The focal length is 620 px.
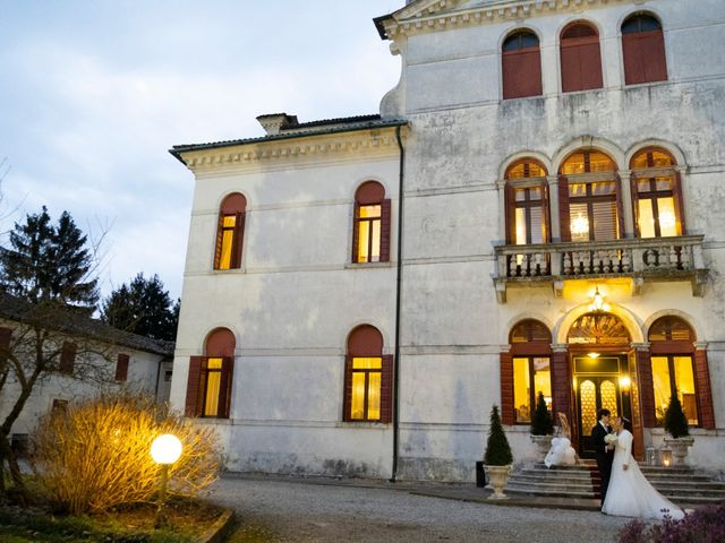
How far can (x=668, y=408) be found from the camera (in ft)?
47.9

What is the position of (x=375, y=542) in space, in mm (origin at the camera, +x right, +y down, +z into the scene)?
(184, 3826, 8812)

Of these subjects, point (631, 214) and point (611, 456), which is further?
point (631, 214)

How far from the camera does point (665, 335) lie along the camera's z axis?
16.1m

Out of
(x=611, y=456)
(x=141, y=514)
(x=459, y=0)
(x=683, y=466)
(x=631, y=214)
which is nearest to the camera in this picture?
(x=141, y=514)

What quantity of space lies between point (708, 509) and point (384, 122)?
15.4 metres

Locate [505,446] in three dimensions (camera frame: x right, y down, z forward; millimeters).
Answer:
(3226, 3940, 14070)

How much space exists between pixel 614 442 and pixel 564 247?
19.7ft

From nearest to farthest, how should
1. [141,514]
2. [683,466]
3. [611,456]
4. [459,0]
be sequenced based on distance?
[141,514] < [611,456] < [683,466] < [459,0]

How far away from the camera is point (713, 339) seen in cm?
1562

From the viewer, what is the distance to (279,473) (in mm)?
18172

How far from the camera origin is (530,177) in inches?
714

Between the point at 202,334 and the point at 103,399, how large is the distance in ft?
31.7

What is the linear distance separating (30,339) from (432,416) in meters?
10.3

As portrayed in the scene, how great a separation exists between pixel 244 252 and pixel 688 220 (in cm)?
1308

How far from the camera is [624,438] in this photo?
38.2 ft

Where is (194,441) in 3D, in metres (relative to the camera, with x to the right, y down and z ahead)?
(-2.79, 2.83, 10.38)

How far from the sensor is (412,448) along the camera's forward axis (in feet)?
56.0

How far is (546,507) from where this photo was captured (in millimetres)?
12547

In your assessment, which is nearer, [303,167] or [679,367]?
[679,367]

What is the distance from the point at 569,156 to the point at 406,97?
18.1 ft

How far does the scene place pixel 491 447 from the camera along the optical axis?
14.1 metres

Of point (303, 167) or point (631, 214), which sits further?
point (303, 167)
